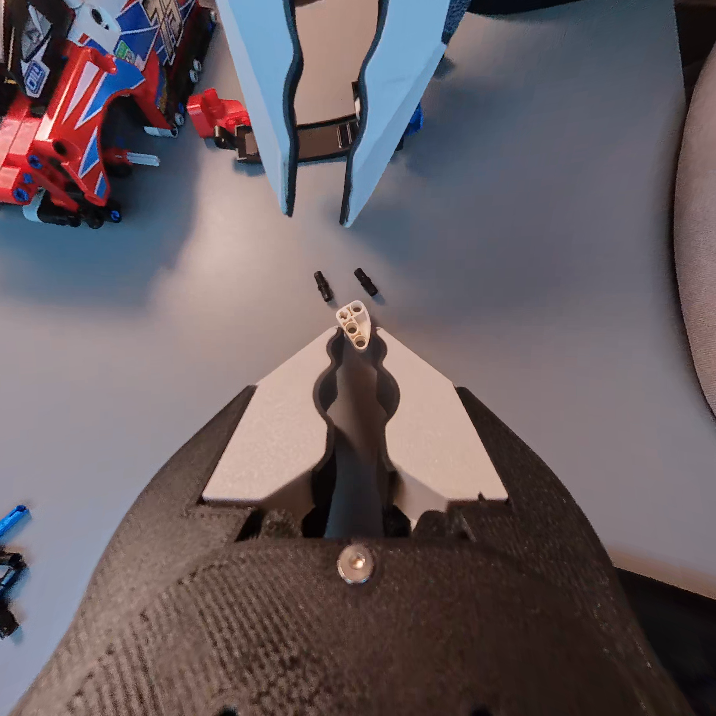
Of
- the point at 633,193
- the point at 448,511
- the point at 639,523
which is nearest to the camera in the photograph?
the point at 448,511

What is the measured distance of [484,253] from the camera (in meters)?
0.17

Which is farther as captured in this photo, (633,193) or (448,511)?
(633,193)

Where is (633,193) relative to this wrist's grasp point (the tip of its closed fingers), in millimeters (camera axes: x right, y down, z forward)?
(157, -79, 18)

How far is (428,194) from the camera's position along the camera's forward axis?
6.80 inches

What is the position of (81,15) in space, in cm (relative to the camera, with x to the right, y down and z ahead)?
(-12.6, -15.6, 13.7)

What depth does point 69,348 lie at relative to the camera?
0.512ft

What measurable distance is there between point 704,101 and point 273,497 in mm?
290

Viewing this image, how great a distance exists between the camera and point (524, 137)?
0.18 meters

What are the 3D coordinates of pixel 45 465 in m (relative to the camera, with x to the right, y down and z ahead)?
(-0.151, 0.052, 0.145)

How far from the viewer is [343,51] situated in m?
0.19

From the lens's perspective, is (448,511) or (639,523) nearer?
(448,511)

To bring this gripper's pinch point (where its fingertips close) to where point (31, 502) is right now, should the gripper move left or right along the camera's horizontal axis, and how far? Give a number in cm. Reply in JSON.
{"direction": "left", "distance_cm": 15.4}

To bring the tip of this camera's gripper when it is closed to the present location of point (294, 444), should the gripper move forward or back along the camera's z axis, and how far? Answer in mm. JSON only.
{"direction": "back", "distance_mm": 77}

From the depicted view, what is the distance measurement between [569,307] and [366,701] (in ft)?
0.58

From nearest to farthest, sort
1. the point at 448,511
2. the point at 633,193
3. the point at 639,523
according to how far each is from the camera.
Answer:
the point at 448,511 < the point at 639,523 < the point at 633,193

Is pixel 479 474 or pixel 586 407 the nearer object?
pixel 479 474

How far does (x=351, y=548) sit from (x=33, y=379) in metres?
0.19

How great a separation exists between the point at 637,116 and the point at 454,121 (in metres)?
0.11

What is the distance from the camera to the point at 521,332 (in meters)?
0.16

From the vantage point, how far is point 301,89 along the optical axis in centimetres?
18.7

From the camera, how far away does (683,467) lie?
0.14 meters

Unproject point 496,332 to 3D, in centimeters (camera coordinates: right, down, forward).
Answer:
(7.2, -1.4, 15.7)

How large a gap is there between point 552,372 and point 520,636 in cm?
13.7

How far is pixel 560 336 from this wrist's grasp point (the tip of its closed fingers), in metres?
0.10

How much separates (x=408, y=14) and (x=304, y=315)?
0.12 meters

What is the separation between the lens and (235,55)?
97 millimetres
